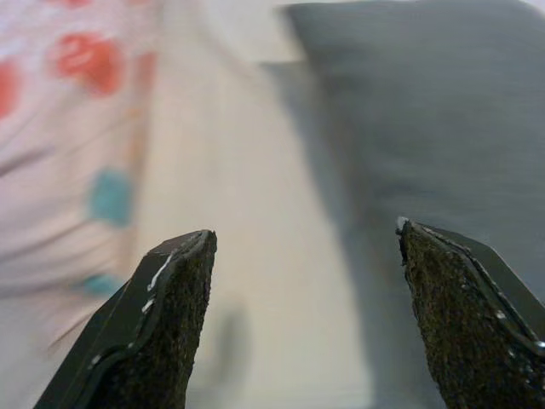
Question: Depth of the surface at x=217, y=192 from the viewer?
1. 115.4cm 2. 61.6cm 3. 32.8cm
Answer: 3.

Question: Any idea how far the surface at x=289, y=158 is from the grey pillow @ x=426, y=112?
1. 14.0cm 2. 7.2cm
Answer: 1.

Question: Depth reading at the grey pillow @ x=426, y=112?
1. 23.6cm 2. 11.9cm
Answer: 1.

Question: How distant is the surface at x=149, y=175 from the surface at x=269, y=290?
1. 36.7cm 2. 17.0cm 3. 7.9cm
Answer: 2.

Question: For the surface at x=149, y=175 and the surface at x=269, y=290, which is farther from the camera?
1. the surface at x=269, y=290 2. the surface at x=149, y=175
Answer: 2.

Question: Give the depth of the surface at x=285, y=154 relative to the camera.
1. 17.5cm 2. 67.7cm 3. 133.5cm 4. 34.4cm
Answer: 4.

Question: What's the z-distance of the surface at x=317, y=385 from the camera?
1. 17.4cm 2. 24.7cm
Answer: 2.

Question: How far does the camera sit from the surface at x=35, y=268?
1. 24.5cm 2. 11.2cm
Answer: 1.

